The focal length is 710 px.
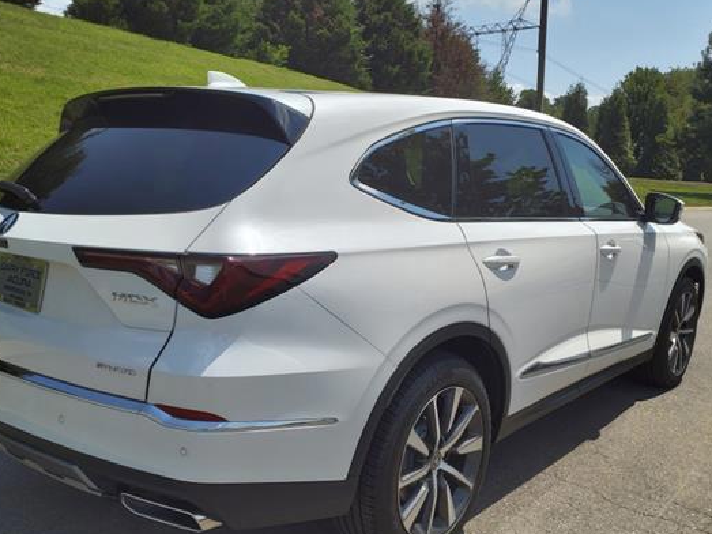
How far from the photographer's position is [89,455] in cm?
223

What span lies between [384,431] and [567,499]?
4.51 ft

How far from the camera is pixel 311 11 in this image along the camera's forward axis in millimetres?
46576

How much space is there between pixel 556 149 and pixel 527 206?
0.54 m

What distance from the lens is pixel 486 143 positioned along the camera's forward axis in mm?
3161

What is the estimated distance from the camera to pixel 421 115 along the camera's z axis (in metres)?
2.84

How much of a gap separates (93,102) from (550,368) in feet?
7.57

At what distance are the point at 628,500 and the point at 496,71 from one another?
44.6m

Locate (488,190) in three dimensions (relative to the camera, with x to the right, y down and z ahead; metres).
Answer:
(0.56, -0.33, 3.07)

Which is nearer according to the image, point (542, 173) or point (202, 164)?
point (202, 164)

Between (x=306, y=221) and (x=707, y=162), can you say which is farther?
(x=707, y=162)

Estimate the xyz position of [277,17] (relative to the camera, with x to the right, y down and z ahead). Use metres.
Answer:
(-5.33, -16.80, 48.37)

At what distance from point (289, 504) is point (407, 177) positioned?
4.05 feet

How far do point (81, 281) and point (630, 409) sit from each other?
3.57 metres

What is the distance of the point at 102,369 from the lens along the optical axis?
7.11ft

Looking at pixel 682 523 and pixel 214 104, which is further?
pixel 682 523

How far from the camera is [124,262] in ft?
6.99

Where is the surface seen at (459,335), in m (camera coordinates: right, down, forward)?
(0.38, 0.26, 2.66)

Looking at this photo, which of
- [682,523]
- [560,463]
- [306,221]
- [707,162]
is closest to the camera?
[306,221]

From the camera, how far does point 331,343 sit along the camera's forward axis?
2.20 metres

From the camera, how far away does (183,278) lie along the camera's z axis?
2.07m

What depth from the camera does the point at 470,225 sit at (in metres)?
2.85

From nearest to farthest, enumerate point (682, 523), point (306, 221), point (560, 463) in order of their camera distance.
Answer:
point (306, 221)
point (682, 523)
point (560, 463)
